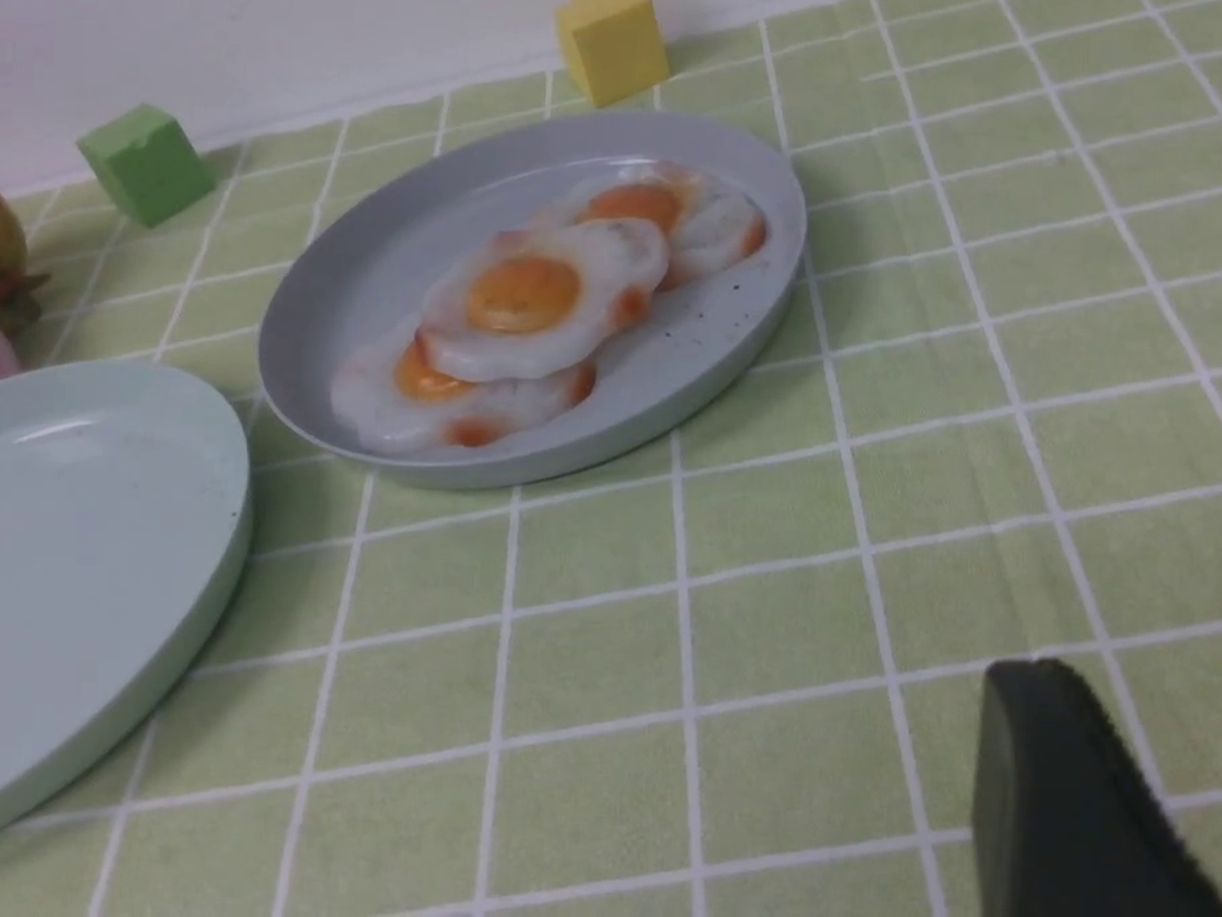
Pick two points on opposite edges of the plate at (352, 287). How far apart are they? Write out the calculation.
Actual size ≈ 18.3 cm
Edges: (267, 392), (805, 213)
Size in the image = √((805 − 267)² + (392 − 213)²) = 567 px
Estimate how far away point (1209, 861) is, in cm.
23.2
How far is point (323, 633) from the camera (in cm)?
32.9
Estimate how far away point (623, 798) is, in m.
0.271
